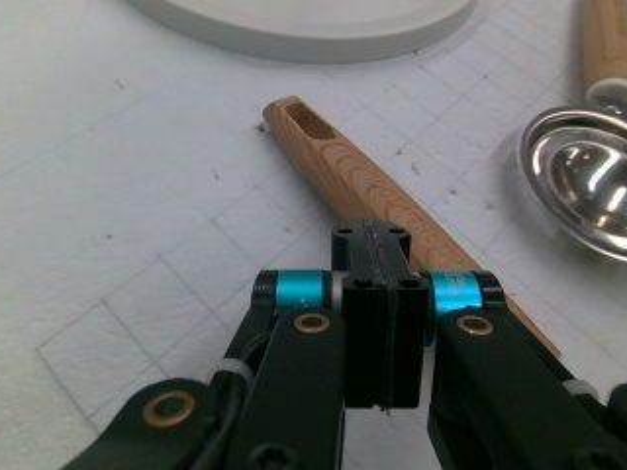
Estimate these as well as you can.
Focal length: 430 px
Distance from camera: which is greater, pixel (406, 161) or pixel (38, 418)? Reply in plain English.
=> Pixel (406, 161) is further away.
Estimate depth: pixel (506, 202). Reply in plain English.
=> Maybe 6.2 in.
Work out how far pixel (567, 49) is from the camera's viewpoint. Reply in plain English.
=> About 8.2 in from the camera.
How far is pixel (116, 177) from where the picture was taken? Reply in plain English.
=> The camera is 5.6 in from pixel (116, 177).
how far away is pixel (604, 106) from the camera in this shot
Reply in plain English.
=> Roughly 6.9 in.
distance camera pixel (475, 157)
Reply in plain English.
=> Approximately 6.5 in.
